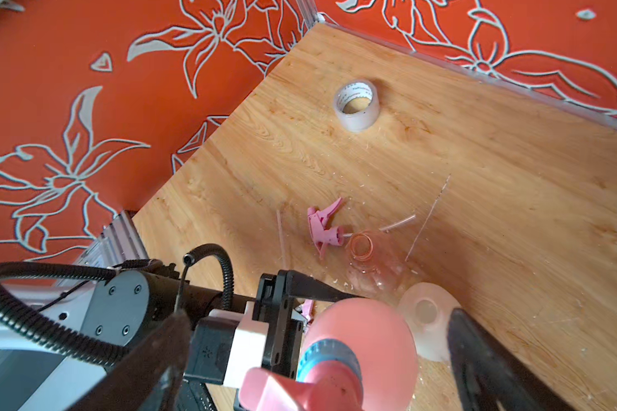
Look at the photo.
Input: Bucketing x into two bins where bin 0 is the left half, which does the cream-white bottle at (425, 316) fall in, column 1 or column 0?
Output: column 1
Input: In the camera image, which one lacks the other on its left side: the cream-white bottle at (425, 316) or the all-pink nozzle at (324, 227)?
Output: the all-pink nozzle
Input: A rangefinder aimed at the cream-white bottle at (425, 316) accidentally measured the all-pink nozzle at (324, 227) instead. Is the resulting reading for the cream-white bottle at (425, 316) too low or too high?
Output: too high
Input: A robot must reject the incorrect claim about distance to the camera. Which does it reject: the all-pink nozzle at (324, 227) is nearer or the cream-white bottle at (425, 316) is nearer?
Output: the all-pink nozzle is nearer
